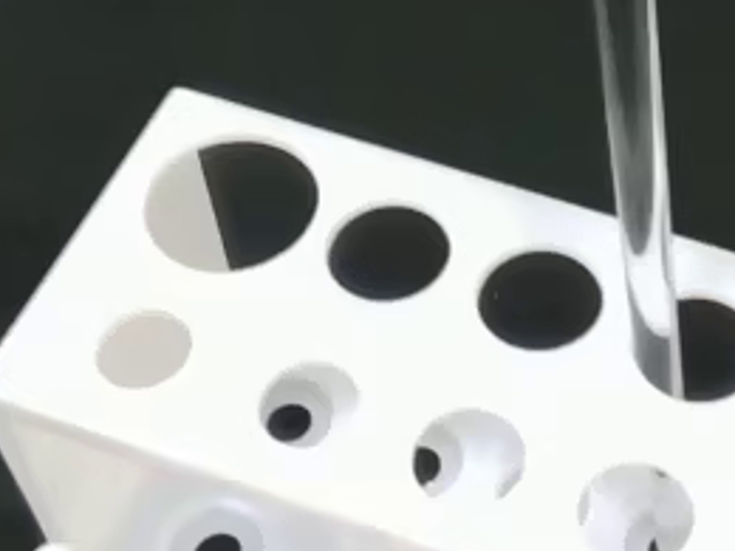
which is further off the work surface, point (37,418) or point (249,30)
Point (37,418)
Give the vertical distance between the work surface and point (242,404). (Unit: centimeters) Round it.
9 centimetres
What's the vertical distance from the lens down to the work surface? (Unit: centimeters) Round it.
34 centimetres
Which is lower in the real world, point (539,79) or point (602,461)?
Point (539,79)
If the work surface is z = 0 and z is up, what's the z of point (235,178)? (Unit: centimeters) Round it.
8 centimetres
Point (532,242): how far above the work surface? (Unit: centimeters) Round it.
9 centimetres
